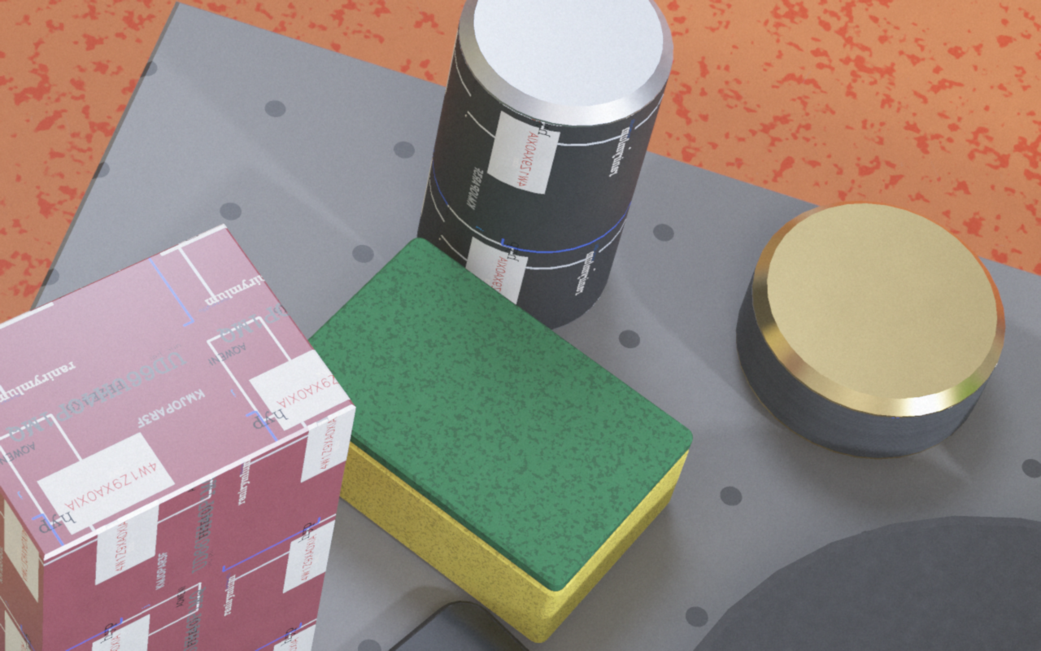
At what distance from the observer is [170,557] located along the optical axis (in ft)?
2.466

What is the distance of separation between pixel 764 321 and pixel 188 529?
258mm

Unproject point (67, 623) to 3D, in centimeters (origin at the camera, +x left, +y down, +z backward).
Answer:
(11.7, 7.7, -74.6)

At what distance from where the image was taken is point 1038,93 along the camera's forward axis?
6.092ft

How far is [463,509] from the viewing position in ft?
2.855

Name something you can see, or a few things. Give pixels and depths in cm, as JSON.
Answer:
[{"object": "sponge", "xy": [493, 439], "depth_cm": 88.5}]

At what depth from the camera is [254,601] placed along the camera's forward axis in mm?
807

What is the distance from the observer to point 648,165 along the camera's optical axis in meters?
1.005

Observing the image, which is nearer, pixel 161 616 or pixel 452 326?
pixel 161 616

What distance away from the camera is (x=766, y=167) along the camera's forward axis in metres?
1.791

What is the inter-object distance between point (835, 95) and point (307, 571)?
42.24 inches

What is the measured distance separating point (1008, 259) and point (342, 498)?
943 millimetres

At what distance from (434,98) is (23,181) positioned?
745 millimetres

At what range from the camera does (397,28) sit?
71.24 inches

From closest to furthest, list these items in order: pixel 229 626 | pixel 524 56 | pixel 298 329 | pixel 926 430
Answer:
pixel 298 329 < pixel 229 626 < pixel 524 56 < pixel 926 430

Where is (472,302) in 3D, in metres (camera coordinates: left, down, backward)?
(0.015, -0.007, -0.913)

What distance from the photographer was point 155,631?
2.568 feet

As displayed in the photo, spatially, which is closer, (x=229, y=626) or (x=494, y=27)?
(x=229, y=626)
